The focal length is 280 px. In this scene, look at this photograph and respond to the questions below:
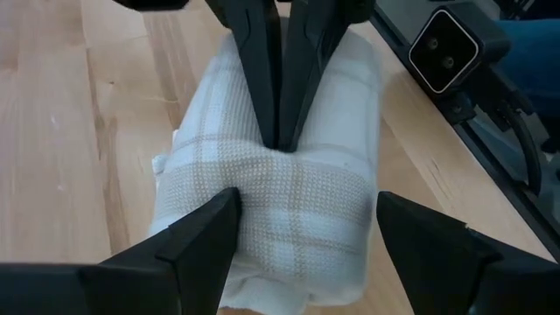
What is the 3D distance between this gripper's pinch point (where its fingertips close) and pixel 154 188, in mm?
100

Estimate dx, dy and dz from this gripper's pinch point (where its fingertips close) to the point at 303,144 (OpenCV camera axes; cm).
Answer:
(-0.2, -2.5, 0.0)

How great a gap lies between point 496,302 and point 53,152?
0.217 m

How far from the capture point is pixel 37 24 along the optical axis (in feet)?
0.707

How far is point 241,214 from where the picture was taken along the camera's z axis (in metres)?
0.105

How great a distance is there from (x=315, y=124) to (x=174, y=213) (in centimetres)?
6.5

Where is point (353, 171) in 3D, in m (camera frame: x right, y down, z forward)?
(0.027, 0.004, 0.110)

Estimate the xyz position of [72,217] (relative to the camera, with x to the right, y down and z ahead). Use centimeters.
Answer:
(-11.6, 3.1, 15.4)

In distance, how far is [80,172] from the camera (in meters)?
0.166

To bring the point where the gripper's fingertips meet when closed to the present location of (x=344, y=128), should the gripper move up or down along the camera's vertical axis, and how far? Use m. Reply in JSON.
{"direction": "up", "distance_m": 0.033}

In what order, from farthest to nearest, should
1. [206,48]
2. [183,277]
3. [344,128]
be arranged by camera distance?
[206,48], [344,128], [183,277]

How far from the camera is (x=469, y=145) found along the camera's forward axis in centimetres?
19.0

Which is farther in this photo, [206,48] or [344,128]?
[206,48]

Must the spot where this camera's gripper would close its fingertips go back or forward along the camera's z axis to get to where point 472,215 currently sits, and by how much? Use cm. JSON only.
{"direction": "forward", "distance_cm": 5.9}

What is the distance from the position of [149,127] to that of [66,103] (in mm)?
60

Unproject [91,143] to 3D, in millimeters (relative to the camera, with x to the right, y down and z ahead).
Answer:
(-118, -11, 174)

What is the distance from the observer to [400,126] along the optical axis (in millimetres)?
194

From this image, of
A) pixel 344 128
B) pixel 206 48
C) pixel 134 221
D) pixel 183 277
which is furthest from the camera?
pixel 206 48

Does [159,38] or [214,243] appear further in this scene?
[159,38]

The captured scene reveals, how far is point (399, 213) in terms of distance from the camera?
89mm

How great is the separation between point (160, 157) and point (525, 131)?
0.745 ft

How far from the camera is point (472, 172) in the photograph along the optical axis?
18.2 cm

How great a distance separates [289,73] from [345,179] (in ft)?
0.145

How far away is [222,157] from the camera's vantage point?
10.5 cm

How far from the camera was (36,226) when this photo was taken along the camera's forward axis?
0.151 metres

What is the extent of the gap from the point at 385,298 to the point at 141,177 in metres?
0.151
